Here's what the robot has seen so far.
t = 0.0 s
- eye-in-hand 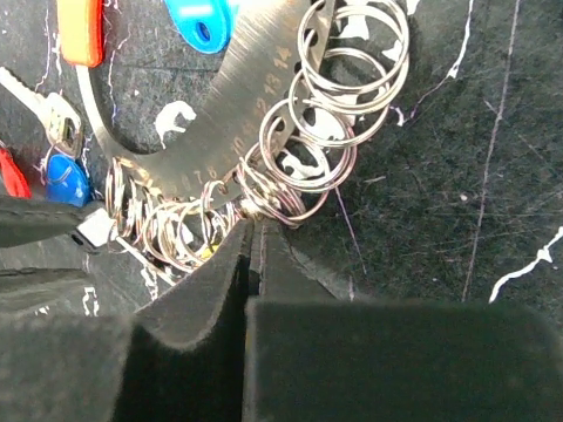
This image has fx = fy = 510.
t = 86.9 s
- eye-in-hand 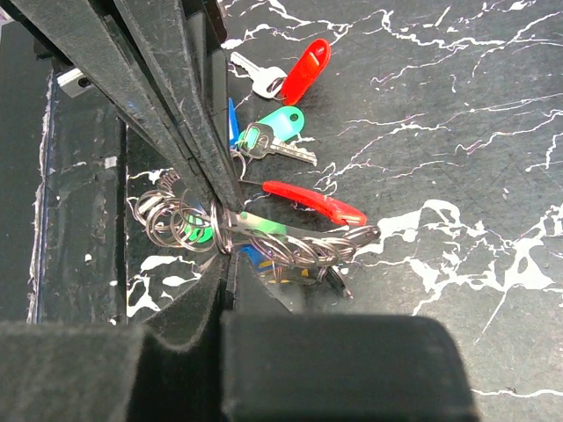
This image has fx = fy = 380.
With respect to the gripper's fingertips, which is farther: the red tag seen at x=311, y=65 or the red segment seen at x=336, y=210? The red tag
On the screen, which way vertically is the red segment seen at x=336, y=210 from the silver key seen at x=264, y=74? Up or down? Down
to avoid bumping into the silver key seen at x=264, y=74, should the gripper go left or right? Left
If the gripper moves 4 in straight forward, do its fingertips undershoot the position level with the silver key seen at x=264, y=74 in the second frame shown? Yes
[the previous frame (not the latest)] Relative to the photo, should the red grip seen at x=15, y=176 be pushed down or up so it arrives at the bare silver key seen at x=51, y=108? Up
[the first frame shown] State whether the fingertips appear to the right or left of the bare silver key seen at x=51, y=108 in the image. Right
